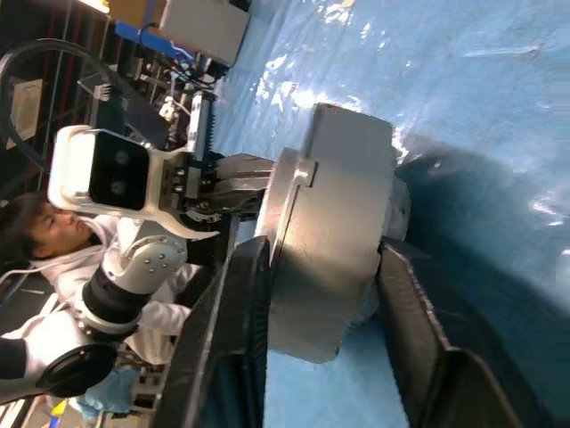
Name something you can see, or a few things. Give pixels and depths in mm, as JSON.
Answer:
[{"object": "person", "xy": [53, 241], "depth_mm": 945}, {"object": "motor housing", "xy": [344, 241], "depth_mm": 88}]

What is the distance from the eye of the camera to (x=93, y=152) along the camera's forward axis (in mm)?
185

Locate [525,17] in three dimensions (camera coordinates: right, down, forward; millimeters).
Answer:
(82, -65, 116)

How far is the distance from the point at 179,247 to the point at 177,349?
244 mm

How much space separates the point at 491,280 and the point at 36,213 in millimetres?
1088

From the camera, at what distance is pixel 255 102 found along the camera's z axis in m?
0.47

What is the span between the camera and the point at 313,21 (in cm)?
33.7

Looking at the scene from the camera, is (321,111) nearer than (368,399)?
Yes

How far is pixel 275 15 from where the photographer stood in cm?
51.1

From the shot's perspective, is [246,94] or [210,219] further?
[246,94]

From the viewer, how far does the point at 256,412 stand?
0.07 metres

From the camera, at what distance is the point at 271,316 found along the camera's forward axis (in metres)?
0.09

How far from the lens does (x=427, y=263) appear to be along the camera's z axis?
0.07 meters

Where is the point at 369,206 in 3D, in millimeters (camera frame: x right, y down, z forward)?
(23, -2, 90)

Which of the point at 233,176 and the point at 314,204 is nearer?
the point at 314,204

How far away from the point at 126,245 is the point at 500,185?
0.873ft

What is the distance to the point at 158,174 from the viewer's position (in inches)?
8.44

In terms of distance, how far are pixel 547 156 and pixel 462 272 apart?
4.0 cm
